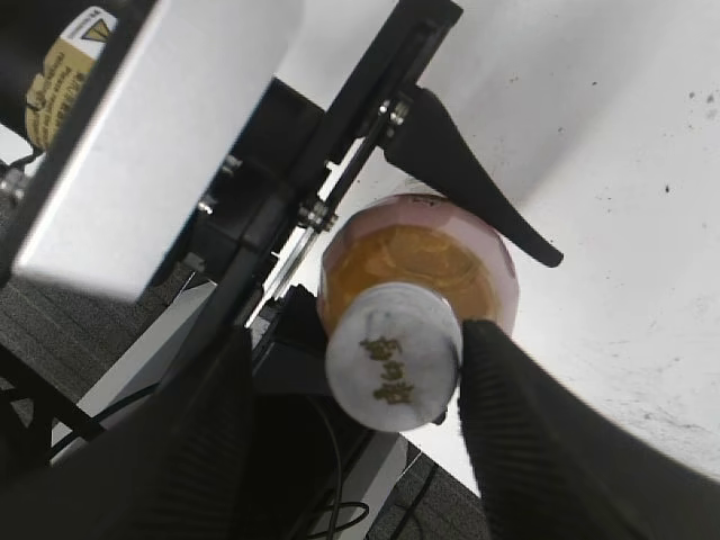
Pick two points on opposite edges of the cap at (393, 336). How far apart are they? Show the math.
Actual size ~ 3.4 cm
Opposite edges: (393, 281), (393, 432)
Size in the image = 432 - 281 = 151 px
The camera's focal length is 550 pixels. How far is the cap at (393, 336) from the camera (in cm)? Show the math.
Depth = focal length * actual size / size in the image = 550 * 3.4 / 151 = 12.4 cm
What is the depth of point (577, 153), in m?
0.31
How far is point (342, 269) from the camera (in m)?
0.16
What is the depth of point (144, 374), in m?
0.62
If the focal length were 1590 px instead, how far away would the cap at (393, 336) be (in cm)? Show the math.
Depth = focal length * actual size / size in the image = 1590 * 3.4 / 151 = 35.8 cm
